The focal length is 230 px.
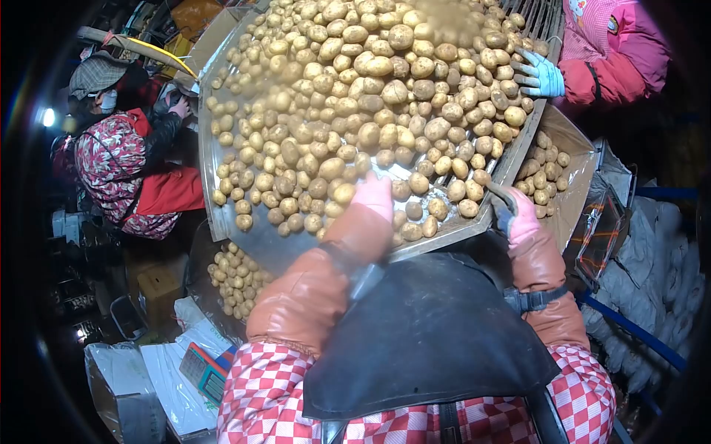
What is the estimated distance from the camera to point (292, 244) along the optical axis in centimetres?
61.1

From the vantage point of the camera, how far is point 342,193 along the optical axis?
19.73 inches

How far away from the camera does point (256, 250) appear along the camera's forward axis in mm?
643

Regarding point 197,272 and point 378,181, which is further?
point 197,272

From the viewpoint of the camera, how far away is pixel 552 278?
279mm

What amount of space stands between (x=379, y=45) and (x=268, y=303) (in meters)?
0.51

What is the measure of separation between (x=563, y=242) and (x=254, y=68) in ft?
3.34

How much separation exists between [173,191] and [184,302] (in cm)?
66.6

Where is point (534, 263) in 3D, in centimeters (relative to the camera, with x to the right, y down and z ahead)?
(28.0, 7.0, 30.5)

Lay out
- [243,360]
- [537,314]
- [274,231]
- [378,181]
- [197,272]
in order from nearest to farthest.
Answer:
[243,360]
[537,314]
[378,181]
[274,231]
[197,272]

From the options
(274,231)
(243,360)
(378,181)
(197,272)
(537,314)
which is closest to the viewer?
(243,360)

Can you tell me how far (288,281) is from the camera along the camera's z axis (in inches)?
12.16

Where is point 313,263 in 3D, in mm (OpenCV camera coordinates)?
(-84, 64, 336)

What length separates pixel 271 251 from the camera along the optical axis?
631 mm

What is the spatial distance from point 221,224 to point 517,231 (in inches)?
31.02

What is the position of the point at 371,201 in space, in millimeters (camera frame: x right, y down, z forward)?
(4, -36, 413)

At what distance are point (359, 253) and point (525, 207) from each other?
0.30m

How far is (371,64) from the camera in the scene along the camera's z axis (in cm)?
37.2

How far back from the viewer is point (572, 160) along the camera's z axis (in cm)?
53.5

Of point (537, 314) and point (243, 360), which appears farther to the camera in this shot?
point (537, 314)

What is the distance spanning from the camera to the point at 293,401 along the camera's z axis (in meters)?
0.15

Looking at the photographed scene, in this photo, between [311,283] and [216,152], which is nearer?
[311,283]

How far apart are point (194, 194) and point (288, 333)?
0.99 metres
